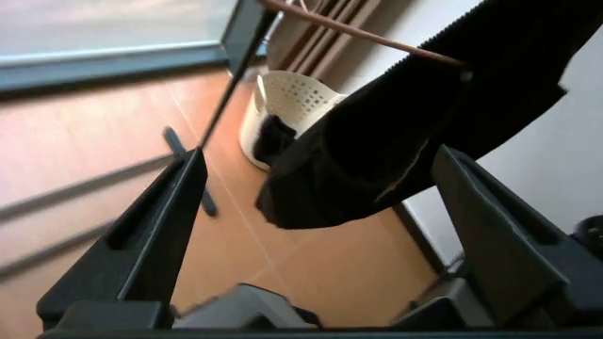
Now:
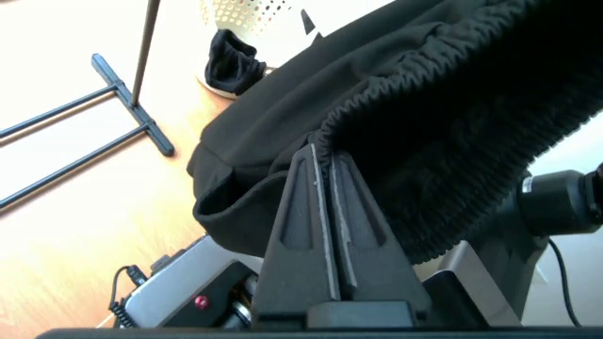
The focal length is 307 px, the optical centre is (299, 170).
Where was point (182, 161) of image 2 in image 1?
[221, 220]
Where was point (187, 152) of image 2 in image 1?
[227, 214]
